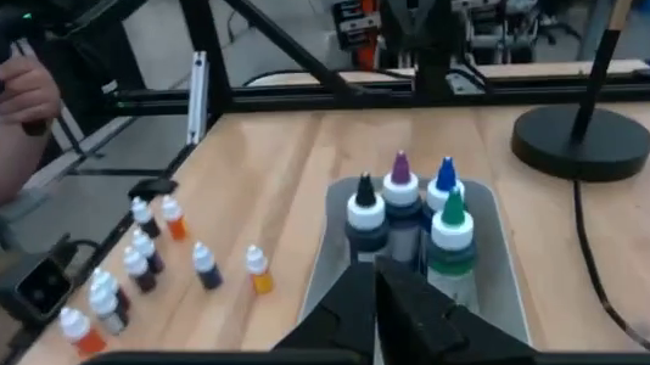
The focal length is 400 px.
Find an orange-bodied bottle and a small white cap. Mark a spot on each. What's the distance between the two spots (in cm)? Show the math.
Orange-bodied bottle: at (172, 212), depth ≈ 41.8 cm
Small white cap: at (450, 237), depth ≈ 26.0 cm
Difference in the image plane ≈ 24.9 cm
Depth difference = 41.8 - 26.0 = 15.8 cm
Distance = √(difference in the image plane² + depth difference²) = √(24.9² + 15.8²) = 29.5 cm
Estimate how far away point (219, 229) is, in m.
0.440
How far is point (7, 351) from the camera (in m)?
0.333
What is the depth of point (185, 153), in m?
0.588
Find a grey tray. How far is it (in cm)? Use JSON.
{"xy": [502, 312], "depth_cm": 25.8}
